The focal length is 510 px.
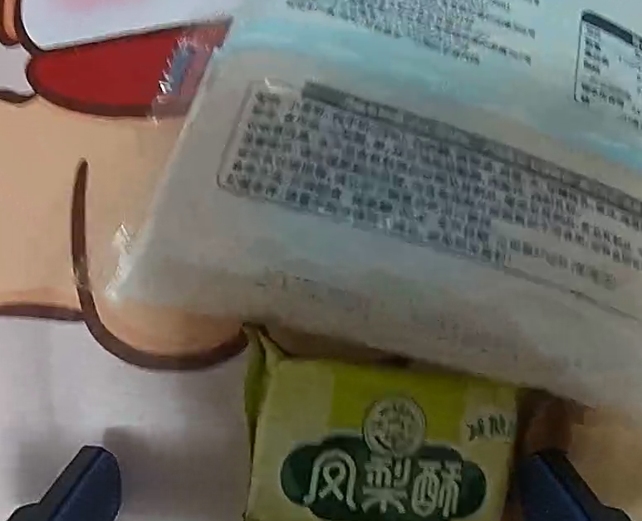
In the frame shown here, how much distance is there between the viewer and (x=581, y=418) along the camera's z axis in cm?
10.7

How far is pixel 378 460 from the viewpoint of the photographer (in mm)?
99

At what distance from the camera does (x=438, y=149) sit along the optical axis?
3.84 inches

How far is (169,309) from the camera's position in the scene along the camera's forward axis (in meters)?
0.118

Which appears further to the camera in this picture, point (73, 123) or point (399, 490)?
point (73, 123)

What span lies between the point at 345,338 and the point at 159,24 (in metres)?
0.105

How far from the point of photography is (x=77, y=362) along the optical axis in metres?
0.113

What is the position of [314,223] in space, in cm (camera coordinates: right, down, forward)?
(-0.1, -0.7, 9.6)

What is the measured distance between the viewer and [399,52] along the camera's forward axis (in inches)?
3.97

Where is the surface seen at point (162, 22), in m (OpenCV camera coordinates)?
(-0.046, -0.071, 0.134)

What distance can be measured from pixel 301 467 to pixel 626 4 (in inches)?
5.47

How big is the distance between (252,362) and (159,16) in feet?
0.342

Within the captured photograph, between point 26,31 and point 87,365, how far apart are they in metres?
0.106

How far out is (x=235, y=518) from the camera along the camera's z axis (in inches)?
4.33

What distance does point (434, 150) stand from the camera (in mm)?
98

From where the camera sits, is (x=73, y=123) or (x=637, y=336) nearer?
(x=637, y=336)

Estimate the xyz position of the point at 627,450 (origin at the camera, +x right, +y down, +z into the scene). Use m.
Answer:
(0.078, 0.046, 0.106)

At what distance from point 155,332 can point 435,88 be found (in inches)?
3.29

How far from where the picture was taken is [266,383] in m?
0.102

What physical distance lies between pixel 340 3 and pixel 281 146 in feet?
0.121

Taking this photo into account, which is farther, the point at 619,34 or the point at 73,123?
the point at 73,123
